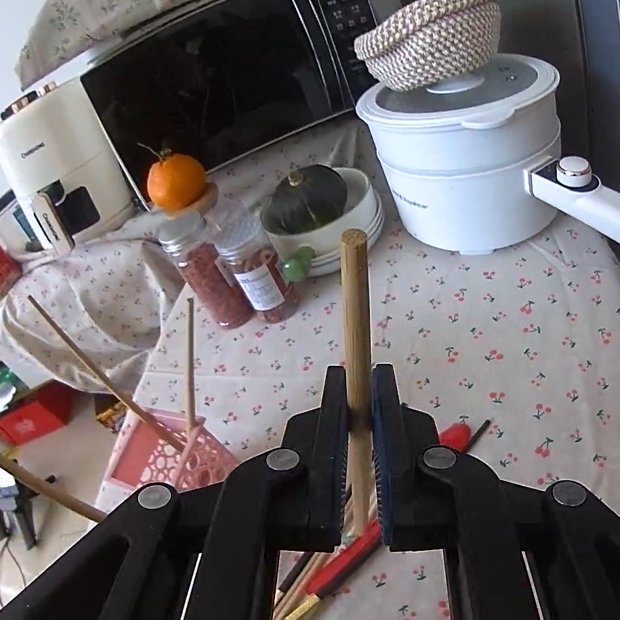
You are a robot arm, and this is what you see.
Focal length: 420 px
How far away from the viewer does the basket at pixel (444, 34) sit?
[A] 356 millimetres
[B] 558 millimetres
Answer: A
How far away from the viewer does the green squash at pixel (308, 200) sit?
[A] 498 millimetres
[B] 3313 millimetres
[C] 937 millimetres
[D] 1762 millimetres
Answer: A
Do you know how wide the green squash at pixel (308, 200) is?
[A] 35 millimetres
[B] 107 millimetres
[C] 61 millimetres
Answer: B
